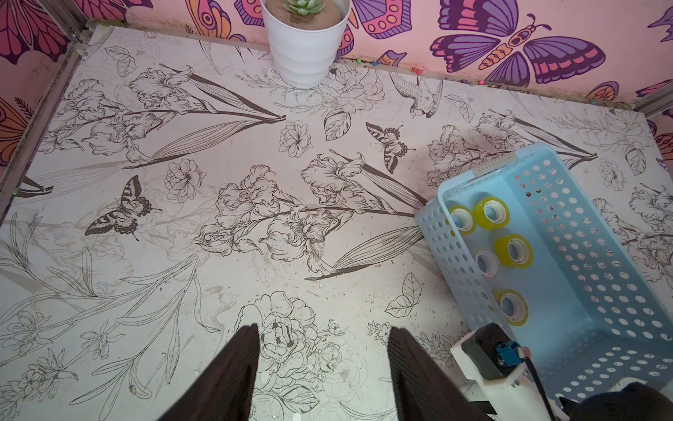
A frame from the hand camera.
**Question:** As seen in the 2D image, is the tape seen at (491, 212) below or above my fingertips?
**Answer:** above

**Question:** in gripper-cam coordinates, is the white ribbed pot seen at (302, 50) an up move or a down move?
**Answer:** up

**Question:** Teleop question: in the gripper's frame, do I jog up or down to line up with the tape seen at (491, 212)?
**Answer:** down

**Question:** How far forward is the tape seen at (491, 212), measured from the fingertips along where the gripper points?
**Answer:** 28.2 cm

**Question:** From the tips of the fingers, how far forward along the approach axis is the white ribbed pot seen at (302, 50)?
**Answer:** 33.1 cm

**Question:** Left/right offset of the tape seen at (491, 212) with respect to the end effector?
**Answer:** right: 27.6 cm

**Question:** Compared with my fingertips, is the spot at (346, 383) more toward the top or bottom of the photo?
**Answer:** bottom

